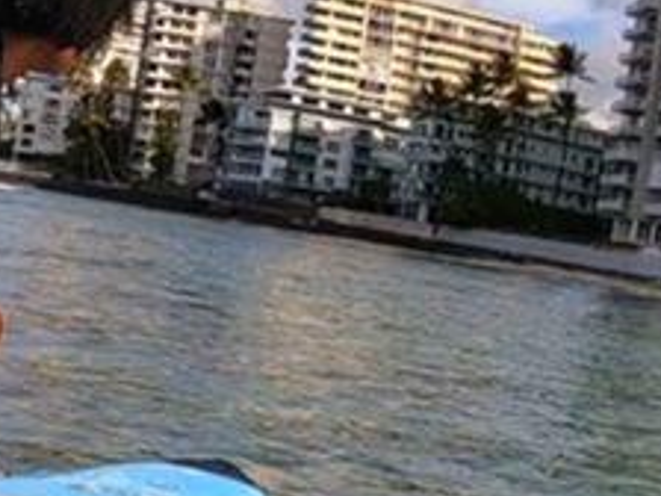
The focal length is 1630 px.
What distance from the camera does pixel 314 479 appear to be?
9.61 metres

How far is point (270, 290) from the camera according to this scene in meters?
34.2

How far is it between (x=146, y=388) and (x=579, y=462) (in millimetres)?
3558

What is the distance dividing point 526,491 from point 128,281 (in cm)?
1941

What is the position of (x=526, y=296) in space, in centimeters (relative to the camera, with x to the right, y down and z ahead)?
(712, 177, 5918)

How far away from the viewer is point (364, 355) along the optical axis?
20052 millimetres

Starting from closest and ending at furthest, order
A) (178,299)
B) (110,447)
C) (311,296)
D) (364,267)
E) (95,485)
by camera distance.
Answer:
(95,485)
(110,447)
(178,299)
(311,296)
(364,267)

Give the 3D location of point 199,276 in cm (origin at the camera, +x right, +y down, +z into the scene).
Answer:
(-296, 63, 3667)

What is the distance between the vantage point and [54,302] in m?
21.4

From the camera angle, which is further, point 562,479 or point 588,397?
point 588,397

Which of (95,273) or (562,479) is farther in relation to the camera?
(95,273)

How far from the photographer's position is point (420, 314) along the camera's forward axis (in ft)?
109

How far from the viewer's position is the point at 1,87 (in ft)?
14.9

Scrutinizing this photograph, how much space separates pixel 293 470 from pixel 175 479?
317 cm

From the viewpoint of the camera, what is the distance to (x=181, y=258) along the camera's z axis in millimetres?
46502

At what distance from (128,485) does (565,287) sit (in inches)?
2935

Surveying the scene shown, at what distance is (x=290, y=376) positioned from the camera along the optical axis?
1599 centimetres

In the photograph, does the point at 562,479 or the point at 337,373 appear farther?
the point at 337,373

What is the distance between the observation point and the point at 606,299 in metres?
70.0

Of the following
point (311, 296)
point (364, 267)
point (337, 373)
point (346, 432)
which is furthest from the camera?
point (364, 267)

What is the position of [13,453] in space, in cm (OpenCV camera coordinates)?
(-176, 114, 901)

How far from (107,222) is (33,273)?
50.4m

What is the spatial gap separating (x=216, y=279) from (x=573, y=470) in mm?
25114
